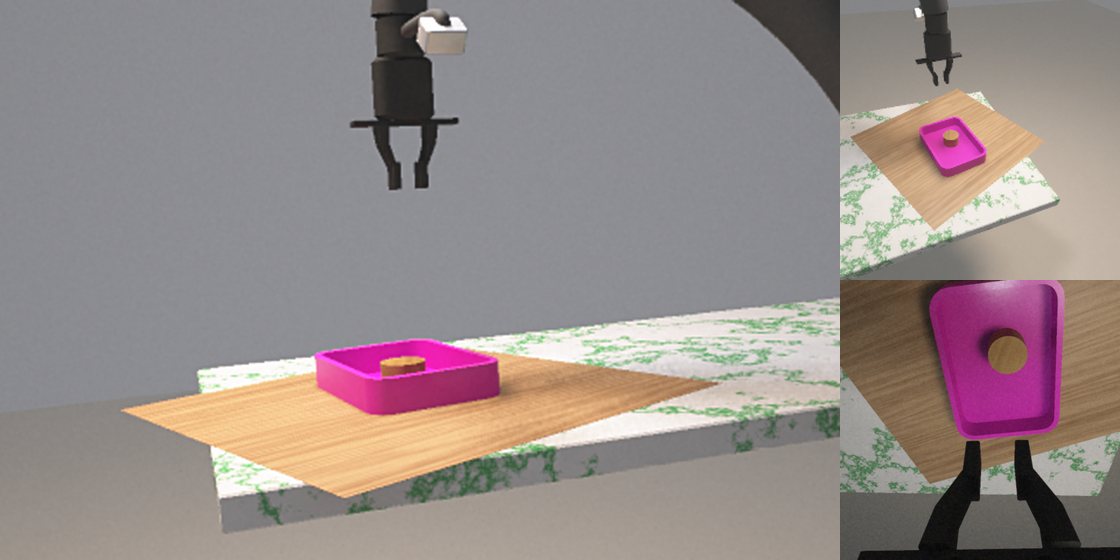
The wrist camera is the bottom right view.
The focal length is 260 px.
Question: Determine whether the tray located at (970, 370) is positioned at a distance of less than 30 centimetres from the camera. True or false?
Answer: false

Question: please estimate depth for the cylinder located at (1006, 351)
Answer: 31.0 centimetres

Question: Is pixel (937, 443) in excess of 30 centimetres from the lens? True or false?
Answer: true

